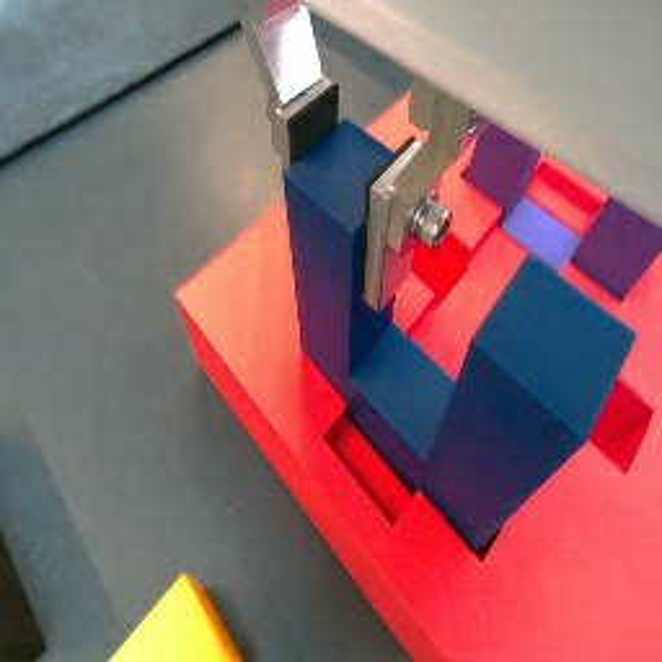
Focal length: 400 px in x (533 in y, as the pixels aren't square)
The distance of the red board at 575,572 from the blue block at 539,373 is about 3.6 in.
Judging from the image, the blue block at 539,373 is about 3.3 in long.
The distance from the camera to the red board comes out to 6.2 in.
